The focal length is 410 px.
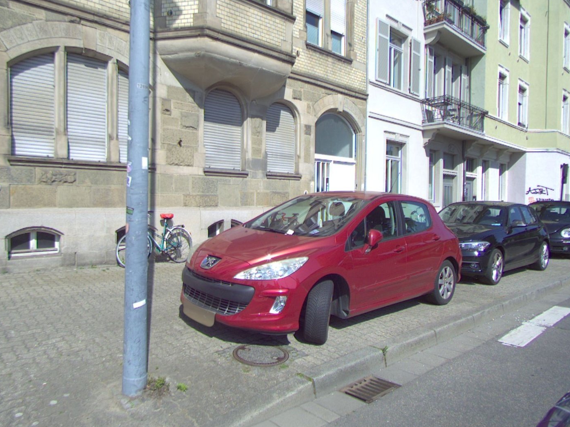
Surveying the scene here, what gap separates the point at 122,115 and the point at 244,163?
10.0 ft

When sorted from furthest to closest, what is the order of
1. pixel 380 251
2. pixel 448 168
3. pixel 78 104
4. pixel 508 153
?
pixel 508 153
pixel 448 168
pixel 78 104
pixel 380 251

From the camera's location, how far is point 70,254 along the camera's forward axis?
6.68 metres

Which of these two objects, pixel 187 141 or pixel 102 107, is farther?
pixel 187 141

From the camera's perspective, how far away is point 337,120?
13.4 meters

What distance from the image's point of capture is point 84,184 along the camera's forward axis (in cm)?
684

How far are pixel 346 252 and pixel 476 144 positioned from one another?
17374mm

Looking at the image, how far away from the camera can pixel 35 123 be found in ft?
21.0

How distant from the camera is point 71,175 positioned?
665 cm

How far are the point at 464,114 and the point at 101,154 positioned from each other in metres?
13.9

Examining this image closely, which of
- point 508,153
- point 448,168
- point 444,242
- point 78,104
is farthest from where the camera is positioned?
point 508,153

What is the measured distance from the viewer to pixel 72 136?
6838 mm

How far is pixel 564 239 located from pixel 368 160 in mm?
5351

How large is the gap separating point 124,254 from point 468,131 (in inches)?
558

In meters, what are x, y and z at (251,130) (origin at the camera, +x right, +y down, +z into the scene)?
(-0.80, -1.89, 9.55)

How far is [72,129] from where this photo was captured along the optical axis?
6848 millimetres

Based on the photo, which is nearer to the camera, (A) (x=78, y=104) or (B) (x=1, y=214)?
(B) (x=1, y=214)

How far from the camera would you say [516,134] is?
20903 millimetres

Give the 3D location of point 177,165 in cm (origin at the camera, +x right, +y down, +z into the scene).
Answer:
(-222, -96, 819)

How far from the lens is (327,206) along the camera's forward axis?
5622mm

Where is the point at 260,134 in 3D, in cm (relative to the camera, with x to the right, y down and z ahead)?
(-61, -184, 978)

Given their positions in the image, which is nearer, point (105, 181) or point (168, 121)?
point (105, 181)

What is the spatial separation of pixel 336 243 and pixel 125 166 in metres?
4.86
